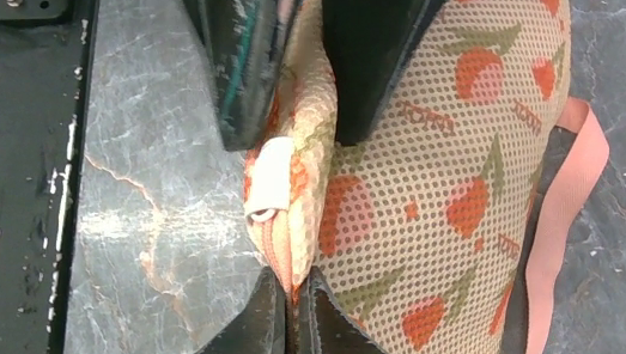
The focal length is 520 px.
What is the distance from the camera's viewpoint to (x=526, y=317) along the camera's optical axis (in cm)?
28.1

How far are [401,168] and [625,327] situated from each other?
0.636 ft

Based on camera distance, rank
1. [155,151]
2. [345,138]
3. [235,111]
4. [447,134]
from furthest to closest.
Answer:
[155,151]
[447,134]
[345,138]
[235,111]

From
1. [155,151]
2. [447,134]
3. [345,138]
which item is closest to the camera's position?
[345,138]

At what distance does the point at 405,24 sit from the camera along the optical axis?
0.448 feet

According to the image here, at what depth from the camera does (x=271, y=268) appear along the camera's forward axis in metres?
0.133

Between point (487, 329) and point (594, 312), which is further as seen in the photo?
point (594, 312)

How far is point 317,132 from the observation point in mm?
139

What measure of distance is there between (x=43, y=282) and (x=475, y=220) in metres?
0.241

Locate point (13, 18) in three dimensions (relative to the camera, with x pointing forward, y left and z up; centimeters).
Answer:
(33.8, 19.4, 10.3)

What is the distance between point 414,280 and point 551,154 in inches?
7.03

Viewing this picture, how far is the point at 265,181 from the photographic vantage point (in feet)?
0.426

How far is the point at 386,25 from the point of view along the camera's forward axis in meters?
0.138

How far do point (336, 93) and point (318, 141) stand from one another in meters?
0.020

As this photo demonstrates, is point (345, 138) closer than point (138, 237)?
Yes

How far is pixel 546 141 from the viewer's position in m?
0.230

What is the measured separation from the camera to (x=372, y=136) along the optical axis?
175mm

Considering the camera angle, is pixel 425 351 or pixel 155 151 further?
pixel 155 151

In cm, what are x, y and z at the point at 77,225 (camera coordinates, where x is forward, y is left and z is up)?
(30.2, 14.0, -2.9)

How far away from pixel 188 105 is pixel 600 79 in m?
0.256

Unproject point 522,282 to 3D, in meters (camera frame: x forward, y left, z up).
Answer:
(0.287, -0.117, -0.059)

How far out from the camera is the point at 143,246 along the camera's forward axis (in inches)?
11.69

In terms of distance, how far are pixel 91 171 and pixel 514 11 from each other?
24.5 cm
